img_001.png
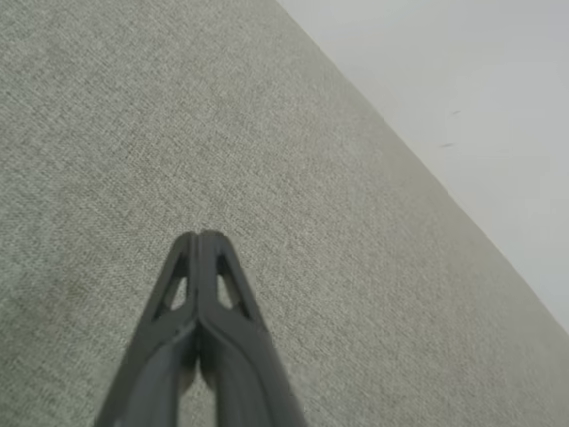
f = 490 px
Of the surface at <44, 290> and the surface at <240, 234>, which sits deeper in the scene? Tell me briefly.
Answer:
That would be the surface at <240, 234>.
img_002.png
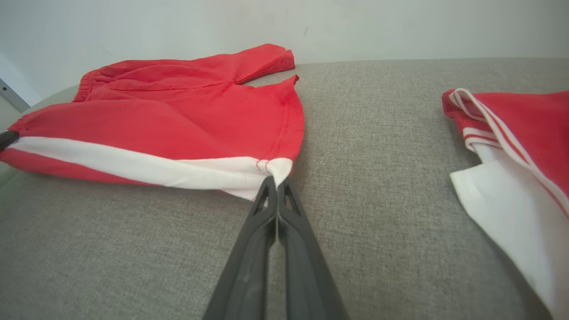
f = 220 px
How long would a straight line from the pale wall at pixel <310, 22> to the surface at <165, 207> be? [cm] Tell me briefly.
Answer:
roughly 39.5 cm
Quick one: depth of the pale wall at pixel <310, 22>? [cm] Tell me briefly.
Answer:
The depth is 37.9 cm.
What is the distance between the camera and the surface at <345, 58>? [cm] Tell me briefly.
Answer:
Approximately 40.7 cm.
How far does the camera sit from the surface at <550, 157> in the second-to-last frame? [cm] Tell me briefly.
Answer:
It's 67.0 cm away.
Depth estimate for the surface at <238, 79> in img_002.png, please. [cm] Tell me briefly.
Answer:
Roughly 25.4 cm.
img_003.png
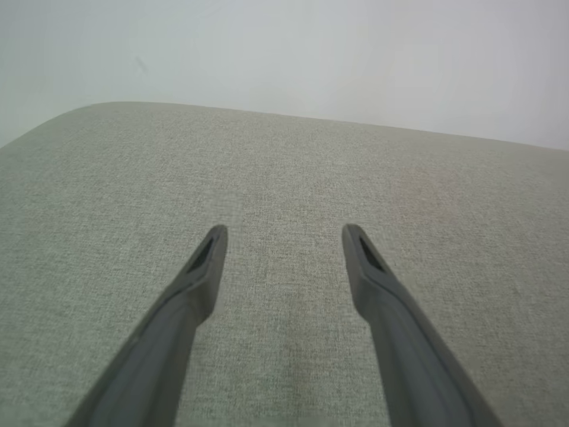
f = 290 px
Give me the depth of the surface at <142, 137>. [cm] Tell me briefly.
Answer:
Looks like 30.3 cm.
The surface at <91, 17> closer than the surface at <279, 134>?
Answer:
no
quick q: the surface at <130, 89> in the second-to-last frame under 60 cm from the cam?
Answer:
yes
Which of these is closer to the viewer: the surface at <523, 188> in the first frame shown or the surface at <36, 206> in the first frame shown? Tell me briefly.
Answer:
The surface at <36, 206> in the first frame shown is closest.
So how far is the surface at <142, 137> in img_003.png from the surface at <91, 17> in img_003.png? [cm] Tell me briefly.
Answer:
38.0 cm or so.
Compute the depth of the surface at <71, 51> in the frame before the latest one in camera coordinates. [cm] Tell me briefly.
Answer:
The depth is 57.7 cm.
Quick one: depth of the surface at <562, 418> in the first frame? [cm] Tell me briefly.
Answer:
Roughly 37.8 cm.
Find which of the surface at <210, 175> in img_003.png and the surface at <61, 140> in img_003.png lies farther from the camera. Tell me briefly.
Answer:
That's the surface at <61, 140> in img_003.png.
